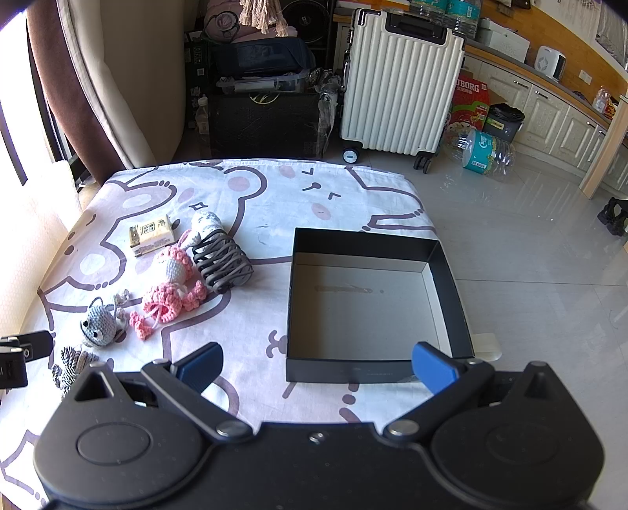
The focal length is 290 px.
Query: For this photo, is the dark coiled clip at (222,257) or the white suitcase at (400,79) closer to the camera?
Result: the dark coiled clip
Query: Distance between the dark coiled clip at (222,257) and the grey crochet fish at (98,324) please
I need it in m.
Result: approx. 0.187 meters
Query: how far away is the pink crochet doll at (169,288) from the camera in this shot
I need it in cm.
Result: approx. 31.6 centimeters
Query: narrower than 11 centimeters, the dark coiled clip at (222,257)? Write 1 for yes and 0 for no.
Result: 1
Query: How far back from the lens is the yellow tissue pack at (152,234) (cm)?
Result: approx. 40.0 centimeters
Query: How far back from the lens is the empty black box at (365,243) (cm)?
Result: approx. 38.4 centimeters
